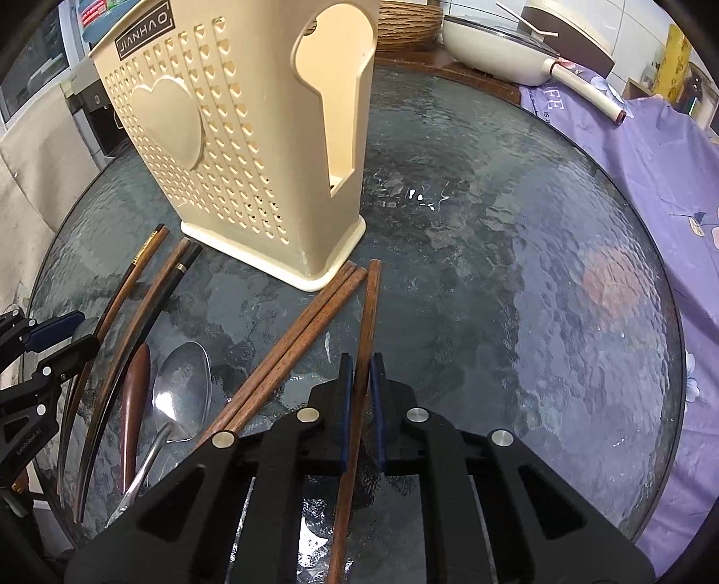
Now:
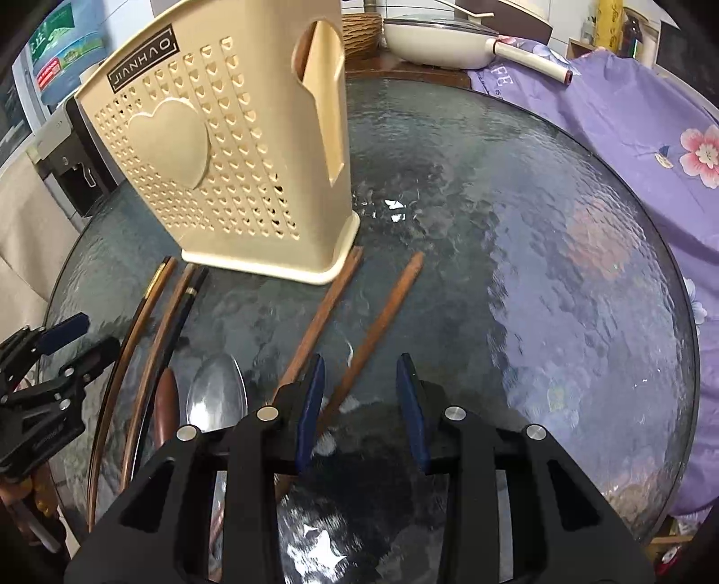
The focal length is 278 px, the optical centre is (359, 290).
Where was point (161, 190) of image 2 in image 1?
[163, 162]
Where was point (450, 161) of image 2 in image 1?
[480, 180]
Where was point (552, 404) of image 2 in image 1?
hidden
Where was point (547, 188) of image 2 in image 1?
[574, 231]
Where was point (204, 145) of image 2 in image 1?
[198, 131]
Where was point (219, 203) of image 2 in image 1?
[213, 189]
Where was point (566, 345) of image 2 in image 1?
[546, 411]
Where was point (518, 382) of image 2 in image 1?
hidden
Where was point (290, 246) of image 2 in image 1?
[280, 248]
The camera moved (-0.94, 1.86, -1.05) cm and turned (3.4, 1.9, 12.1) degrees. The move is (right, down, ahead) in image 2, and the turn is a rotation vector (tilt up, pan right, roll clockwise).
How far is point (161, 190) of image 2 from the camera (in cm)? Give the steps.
Match in image 1: (163, 162)
Lens distortion: too large to triangulate
Estimated depth: about 12.1 cm
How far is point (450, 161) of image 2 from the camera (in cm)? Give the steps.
Match in image 1: (480, 180)
Lens distortion: too large to triangulate
Estimated depth: about 22.8 cm
